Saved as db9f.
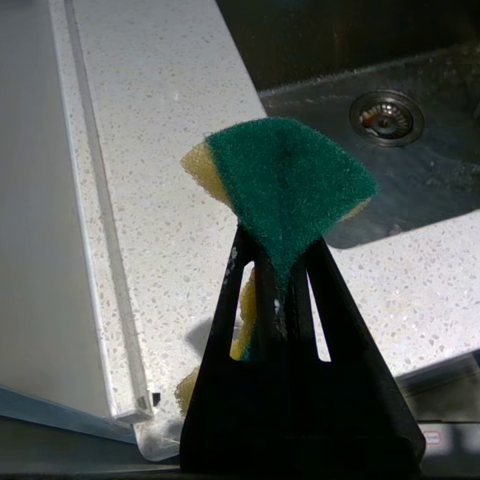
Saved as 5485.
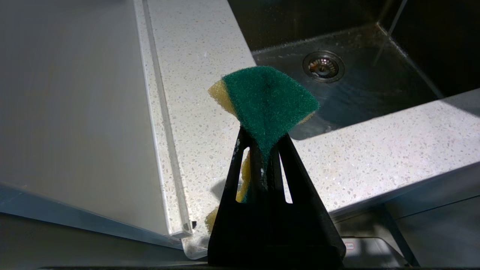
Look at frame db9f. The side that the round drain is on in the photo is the right.
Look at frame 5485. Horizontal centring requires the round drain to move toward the left.
